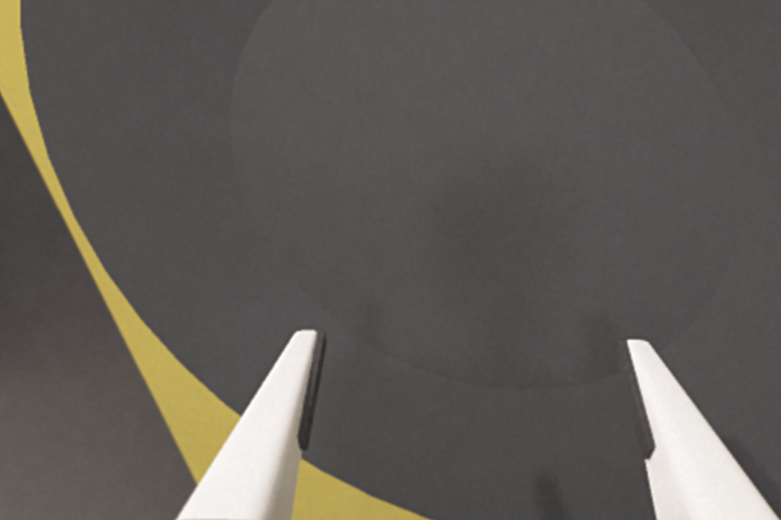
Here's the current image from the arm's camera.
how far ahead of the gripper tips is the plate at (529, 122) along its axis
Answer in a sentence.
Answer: Along the gripper's pointing direction, the plate at (529, 122) lies ahead of the fingertips by 54 mm.
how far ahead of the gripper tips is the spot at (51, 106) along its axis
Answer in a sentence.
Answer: Along the gripper's pointing direction, the spot at (51, 106) lies ahead of the fingertips by 80 mm.
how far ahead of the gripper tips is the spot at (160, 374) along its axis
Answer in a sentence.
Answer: Along the gripper's pointing direction, the spot at (160, 374) lies ahead of the fingertips by 91 mm.
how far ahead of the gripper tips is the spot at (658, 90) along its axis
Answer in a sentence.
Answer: Along the gripper's pointing direction, the spot at (658, 90) lies ahead of the fingertips by 46 mm.
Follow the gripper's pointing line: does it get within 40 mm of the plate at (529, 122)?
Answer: Yep
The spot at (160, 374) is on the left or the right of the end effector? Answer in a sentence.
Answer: From the hand's current position, the spot at (160, 374) is to the left.
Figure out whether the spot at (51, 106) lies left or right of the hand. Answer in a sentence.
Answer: In the photo, the spot at (51, 106) is found to the left of the gripper.
